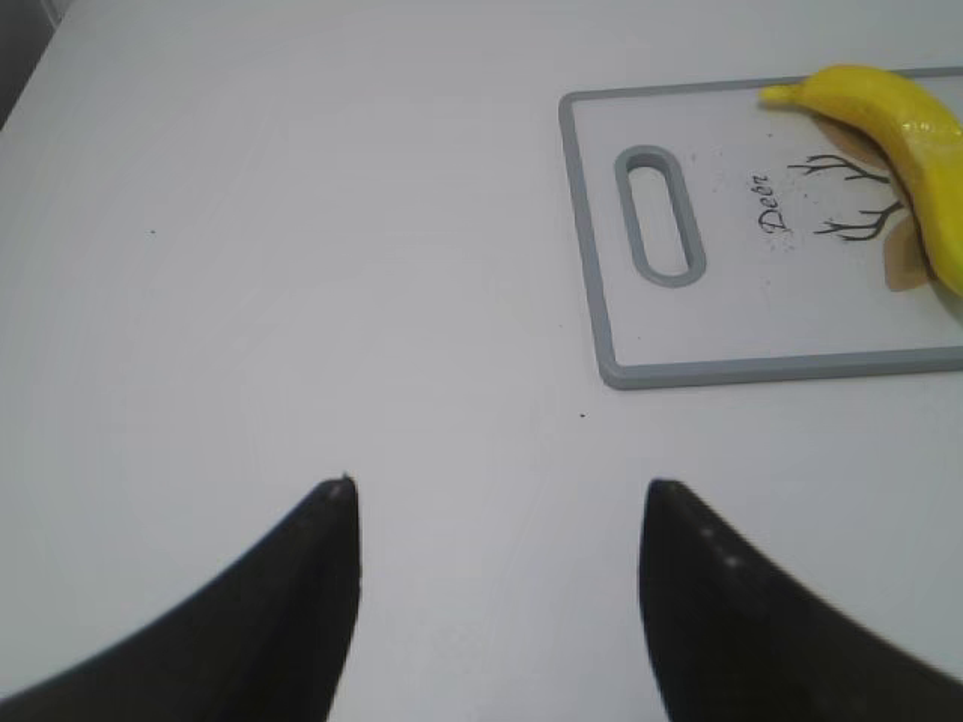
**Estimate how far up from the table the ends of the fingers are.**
The fingertips are 215 millimeters off the table.

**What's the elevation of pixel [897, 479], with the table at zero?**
Pixel [897, 479] is 0 millimeters above the table.

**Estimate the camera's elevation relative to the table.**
The camera is 333 millimeters above the table.

